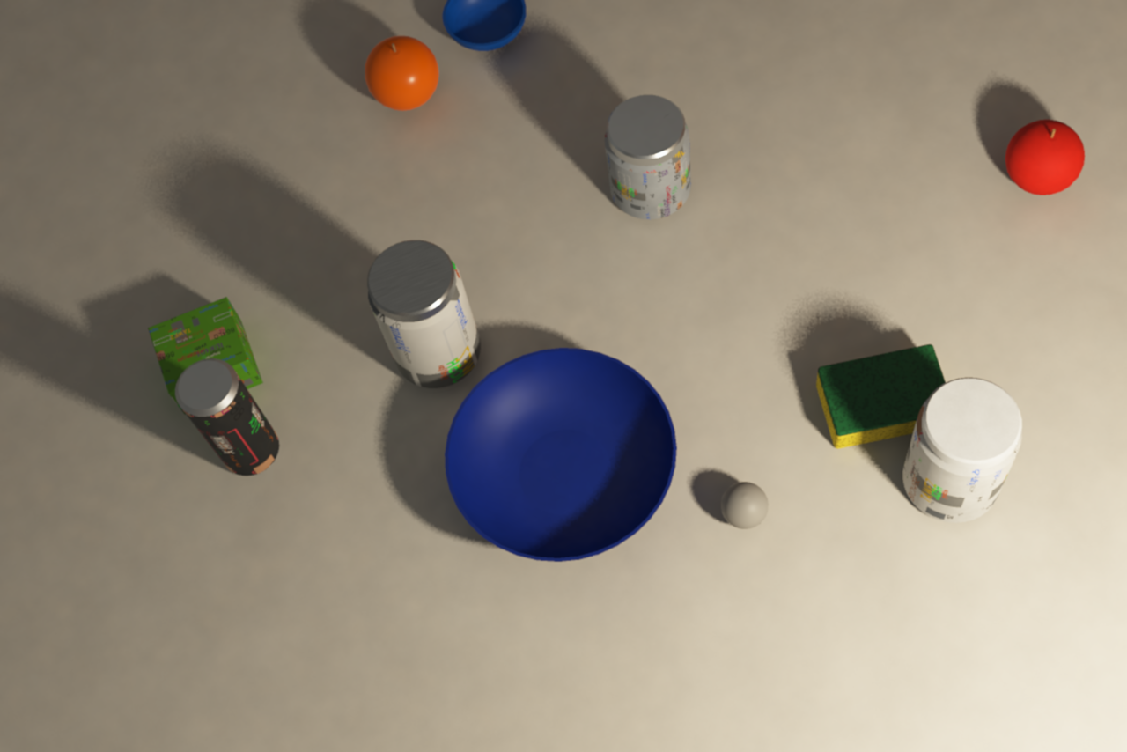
The bowl located at (560, 454) has a depth from the camera of 1.28m.
Looking at the spot at pixel (614, 308) and the spot at pixel (629, 743), the one further back is the spot at pixel (614, 308).
By my estimate, the can located at (227, 416) is 1.20m from the camera.
The camera sees the spot at pixel (822, 406) at a depth of 1.27m.
The camera sees the spot at pixel (519, 125) at a depth of 1.45m.
The vector from the jar located at (961, 449) to the can located at (227, 416) has a length of 0.59m.
The estimated depth of the jar located at (961, 449) from the camera is 1.11m.
The z-distance from the camera to the spot at pixel (982, 500) is 1.17m.
